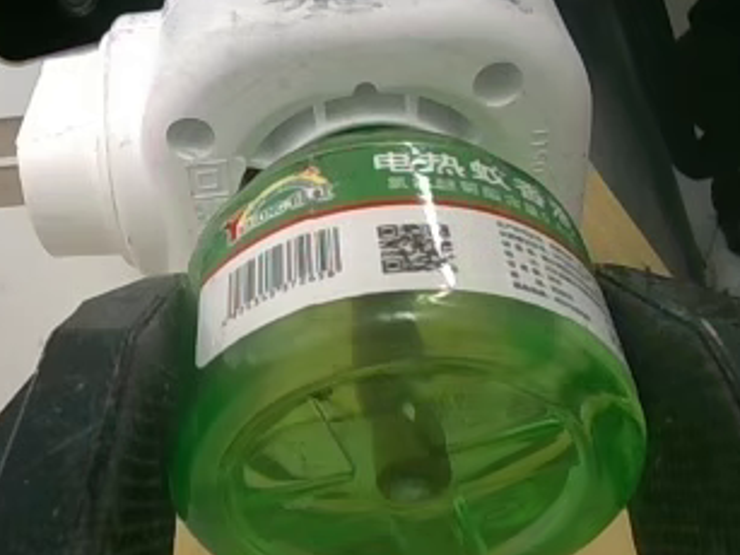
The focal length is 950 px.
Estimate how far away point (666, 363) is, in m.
0.078
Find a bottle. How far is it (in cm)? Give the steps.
Location: (413, 428)
Opposite edges: (197, 348), (636, 393)
Size in the image = √((636 - 197)² + (393 - 348)²) = 441 px
Actual size ≈ 3.7 cm
Distance = focal length × actual size / size in the image = 950 × 3.7 / 441 = 8.0 cm
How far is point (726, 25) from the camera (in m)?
0.920
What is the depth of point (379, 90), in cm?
10.5
